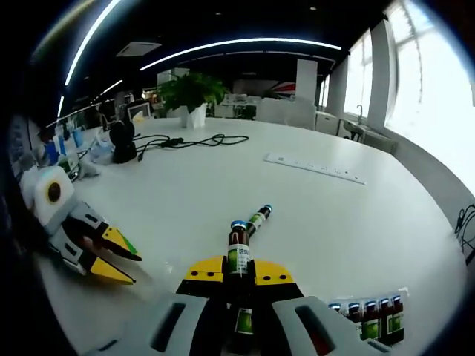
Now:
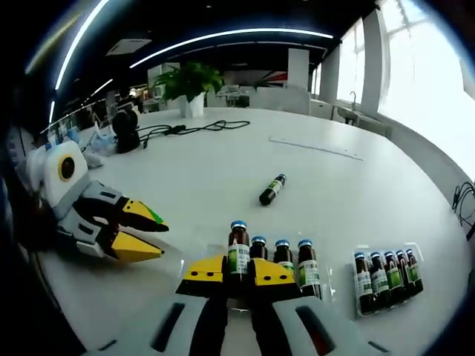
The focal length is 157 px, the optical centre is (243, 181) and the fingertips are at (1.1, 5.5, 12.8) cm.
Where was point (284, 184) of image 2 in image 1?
[268, 216]
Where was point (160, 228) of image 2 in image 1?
[134, 258]
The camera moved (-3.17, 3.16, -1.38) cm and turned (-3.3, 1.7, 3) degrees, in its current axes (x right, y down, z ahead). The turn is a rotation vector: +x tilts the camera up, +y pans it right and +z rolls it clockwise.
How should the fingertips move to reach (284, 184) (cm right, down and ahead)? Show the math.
Same point in image 1: (268, 216)
Lens distortion: small
Corrected for the turn = (268, 216) rotated by (3.3, -1.7, -3) degrees = (265, 205)
Disparity in y = 205 − 184 = 21 px
Pixels from centre = 205 − 181 = 24 px
Depth = (focal length × move down − pixels from centre × move ahead) / disparity = (157 × 3.16 − 24 × (-1.38)) / 21 = (496.12 − (-33.12)) / 21 = 529.24 / 21 = 25.2 cm
Right of the camera = (x − centre x) × depth / focal length = (284 − 243) × 25.2 / 157 = 6.6 cm
Down from the camera = (y − centre y) × depth / focal length = (184 − 181) × 25.2 / 157 = 0.5 cm
From the fingertips = (right, down, depth) − fingertips = (6.6, 0.5, 25.2) − (1.1, 5.5, 12.8) = (5.5, -5.0, 12.4) cm
Between the fingers? no
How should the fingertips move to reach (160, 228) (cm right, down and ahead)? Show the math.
Same point in image 1: (134, 258)
Lens distortion: too large to triangulate
Estimated depth ≈ 13.6 cm
Right of the camera ≈ -8.3 cm
Down from the camera ≈ 4.7 cm
From the fingertips = (right, down, depth) − fingertips = (-8.3, 4.7, 13.6) − (1.1, 5.5, 12.8) = (-9.4, -0.8, 0.8) cm
Between the fingers? no
